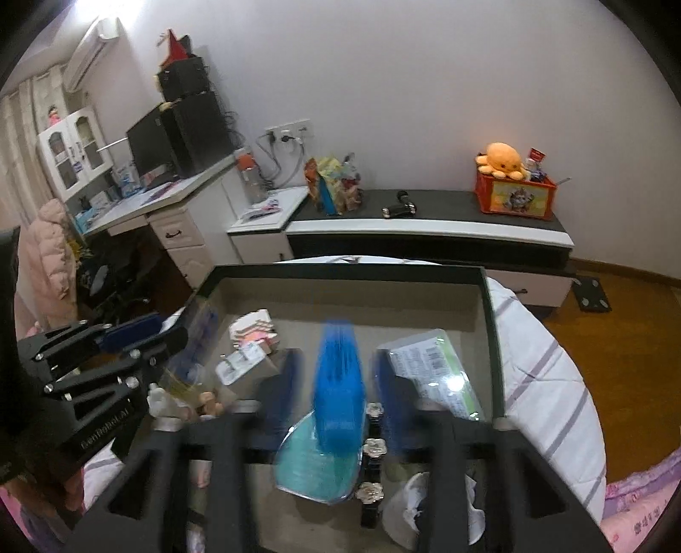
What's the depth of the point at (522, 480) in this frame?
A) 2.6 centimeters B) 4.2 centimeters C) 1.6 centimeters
B
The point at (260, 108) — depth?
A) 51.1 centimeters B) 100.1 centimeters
B
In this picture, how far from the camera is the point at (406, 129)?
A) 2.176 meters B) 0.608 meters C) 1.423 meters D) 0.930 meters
D
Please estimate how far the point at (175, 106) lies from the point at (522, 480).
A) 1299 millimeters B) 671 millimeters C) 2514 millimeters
A
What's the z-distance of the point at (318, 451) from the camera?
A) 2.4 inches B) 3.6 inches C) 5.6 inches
C
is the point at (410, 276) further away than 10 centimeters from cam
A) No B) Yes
B
